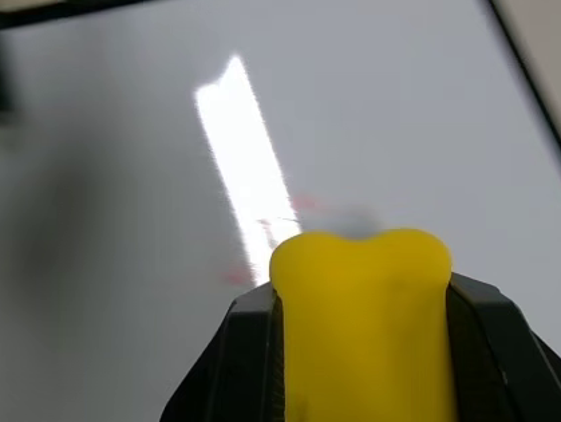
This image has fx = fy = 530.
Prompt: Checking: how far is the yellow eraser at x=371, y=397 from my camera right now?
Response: It's about 79 mm away.

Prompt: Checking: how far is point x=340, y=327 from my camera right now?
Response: It's about 86 mm away.

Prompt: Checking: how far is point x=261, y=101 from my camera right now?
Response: It's about 126 mm away.

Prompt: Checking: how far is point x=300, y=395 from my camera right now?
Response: It's about 80 mm away.

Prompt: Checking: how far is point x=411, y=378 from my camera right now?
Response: It's about 81 mm away.

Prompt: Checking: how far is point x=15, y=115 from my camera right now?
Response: It's about 117 mm away.

